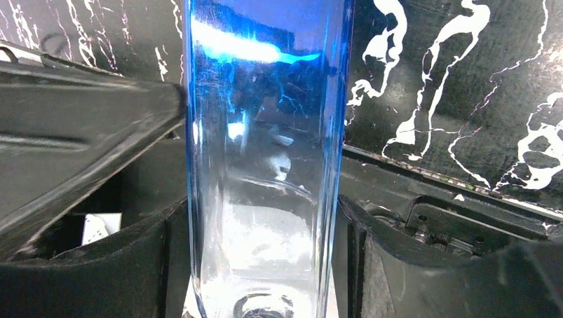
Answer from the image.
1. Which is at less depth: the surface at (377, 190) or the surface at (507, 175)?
the surface at (507, 175)
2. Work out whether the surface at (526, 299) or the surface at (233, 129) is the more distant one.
the surface at (233, 129)
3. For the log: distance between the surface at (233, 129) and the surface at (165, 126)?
2.4 centimetres
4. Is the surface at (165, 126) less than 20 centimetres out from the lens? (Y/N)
Y
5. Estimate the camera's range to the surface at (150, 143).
10.4 centimetres
